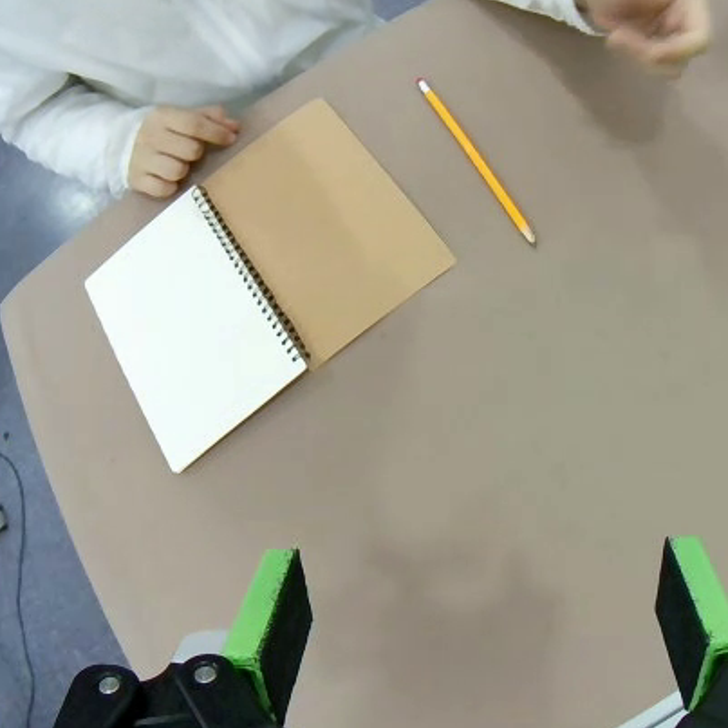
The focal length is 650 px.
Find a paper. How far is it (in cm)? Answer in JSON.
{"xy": [344, 248], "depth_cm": 50.9}
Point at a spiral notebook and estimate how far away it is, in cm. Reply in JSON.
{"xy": [271, 264], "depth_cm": 51.7}
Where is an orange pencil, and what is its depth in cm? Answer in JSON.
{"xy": [515, 215], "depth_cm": 49.0}
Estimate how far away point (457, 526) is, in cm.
45.3
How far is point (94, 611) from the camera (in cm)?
140.3
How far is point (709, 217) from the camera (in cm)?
47.2
